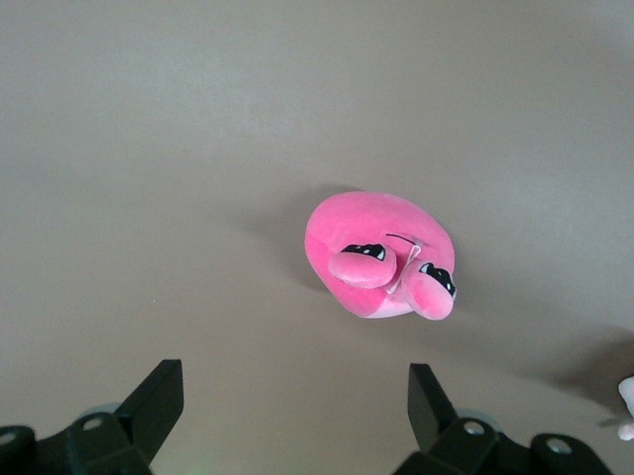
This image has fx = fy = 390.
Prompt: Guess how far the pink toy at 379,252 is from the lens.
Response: 350 mm

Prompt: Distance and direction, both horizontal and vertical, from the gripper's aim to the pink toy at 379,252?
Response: 65 mm to the right and 36 mm up

